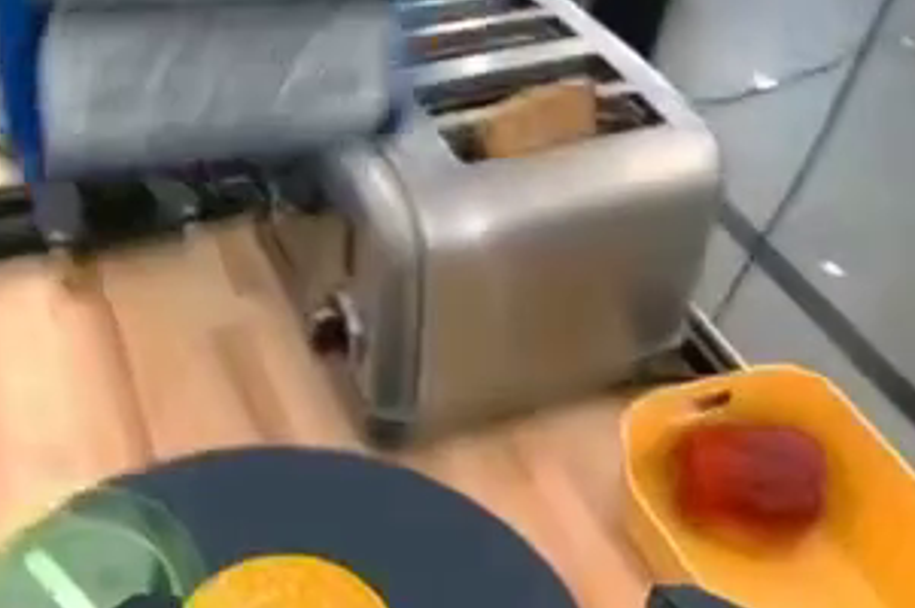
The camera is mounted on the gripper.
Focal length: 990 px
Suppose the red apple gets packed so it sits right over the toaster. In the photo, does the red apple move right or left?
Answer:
left
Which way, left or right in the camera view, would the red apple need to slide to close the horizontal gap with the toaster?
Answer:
left
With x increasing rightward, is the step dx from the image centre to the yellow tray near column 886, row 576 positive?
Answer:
yes
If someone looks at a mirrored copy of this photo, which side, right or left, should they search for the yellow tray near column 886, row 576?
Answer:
left
